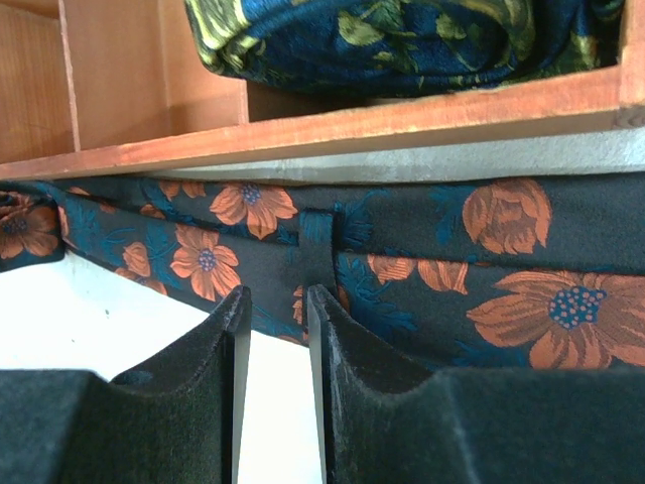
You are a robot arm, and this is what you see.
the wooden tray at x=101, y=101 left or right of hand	left
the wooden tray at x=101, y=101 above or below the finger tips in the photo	above
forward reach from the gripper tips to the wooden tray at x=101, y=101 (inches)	2.8
